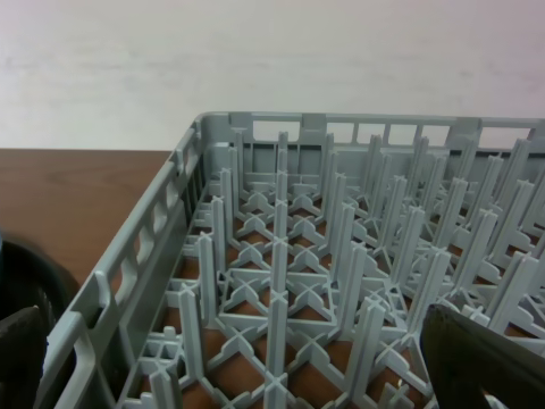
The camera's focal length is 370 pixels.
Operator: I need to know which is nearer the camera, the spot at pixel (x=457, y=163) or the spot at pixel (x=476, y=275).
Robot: the spot at pixel (x=476, y=275)
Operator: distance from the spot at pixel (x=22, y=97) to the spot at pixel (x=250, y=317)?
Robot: about 54.1 centimetres
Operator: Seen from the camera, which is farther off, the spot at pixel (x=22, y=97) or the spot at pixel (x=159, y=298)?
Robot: the spot at pixel (x=22, y=97)
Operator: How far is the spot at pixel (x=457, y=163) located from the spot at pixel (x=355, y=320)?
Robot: about 26.9 centimetres
